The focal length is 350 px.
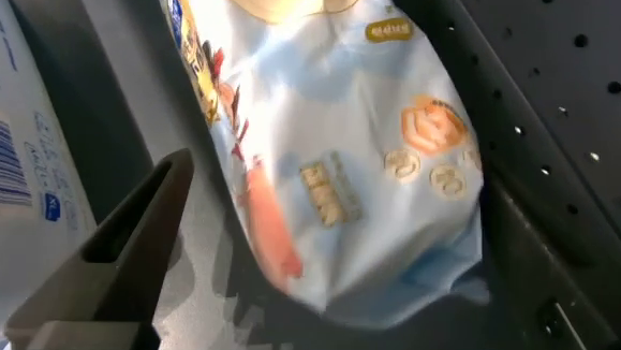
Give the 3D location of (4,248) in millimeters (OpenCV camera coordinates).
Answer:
(-82, 20, 91)

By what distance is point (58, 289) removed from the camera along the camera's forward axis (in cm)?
6.9

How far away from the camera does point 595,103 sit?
178 millimetres

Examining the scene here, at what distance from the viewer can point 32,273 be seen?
100 millimetres

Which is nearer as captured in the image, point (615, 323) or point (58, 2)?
point (615, 323)

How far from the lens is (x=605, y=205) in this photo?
18.7 centimetres

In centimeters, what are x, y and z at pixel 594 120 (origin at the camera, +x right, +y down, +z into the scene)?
(14.3, -2.7, 18.0)

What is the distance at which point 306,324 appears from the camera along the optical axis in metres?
0.183

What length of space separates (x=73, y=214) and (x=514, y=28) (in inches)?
9.10

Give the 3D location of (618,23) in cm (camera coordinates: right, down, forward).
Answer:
(13.8, -6.8, 16.0)

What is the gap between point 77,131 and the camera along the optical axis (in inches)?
7.33

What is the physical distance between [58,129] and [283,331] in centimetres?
14.5

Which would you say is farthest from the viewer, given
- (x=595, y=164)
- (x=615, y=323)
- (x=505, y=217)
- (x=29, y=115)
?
(x=595, y=164)

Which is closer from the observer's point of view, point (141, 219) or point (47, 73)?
point (141, 219)

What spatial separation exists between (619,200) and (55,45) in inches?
12.50

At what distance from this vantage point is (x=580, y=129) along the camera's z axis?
18.7 centimetres

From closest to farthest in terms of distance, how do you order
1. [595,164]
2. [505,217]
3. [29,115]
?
[505,217], [29,115], [595,164]

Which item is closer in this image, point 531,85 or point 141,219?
point 141,219

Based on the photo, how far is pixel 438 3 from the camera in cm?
22.2

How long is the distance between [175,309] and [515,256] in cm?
15.3

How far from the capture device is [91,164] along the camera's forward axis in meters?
0.183

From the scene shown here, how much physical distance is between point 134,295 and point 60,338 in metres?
0.021

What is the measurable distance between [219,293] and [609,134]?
212 millimetres
